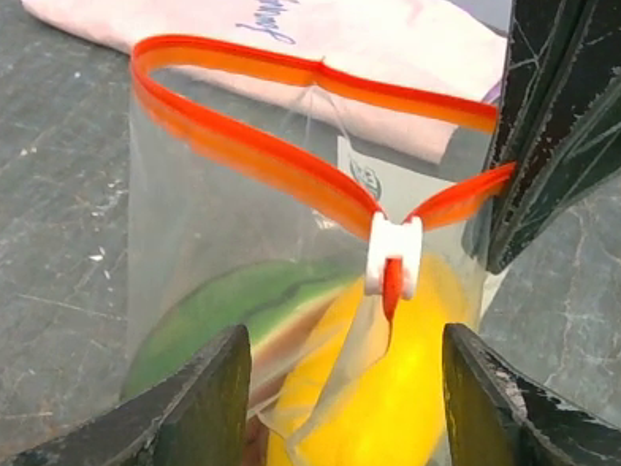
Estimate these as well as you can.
Prompt: Where is the white slider at pixel (392, 241) left-right relative to the gripper fingers, and how far?
Response: 0.9 cm right

